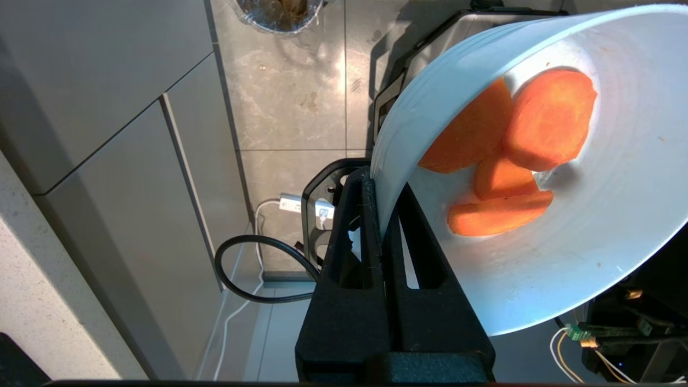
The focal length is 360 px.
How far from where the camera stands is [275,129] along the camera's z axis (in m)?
1.20

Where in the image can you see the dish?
(607, 226)

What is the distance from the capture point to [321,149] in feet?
4.07

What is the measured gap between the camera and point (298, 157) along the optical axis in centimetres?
125.8

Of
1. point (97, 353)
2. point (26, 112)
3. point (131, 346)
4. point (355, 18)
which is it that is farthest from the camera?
point (355, 18)

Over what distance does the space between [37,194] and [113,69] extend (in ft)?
0.78

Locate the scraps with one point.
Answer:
(508, 154)

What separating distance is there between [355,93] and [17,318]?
3.109ft

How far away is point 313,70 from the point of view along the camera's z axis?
1090 millimetres

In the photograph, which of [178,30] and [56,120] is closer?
[56,120]

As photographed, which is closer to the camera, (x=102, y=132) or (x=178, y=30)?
(x=102, y=132)

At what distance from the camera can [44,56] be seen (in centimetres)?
42.1

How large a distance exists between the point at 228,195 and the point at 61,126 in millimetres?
624

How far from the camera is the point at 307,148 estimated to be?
1.24 m

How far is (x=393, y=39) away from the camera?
1037 millimetres

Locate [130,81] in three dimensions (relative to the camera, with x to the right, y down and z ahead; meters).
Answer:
(-0.356, -0.187, 0.590)

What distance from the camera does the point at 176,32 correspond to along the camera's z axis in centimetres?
75.4

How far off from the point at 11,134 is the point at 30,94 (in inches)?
2.16

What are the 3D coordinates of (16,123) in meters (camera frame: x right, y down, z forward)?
(-0.358, -0.076, 0.385)
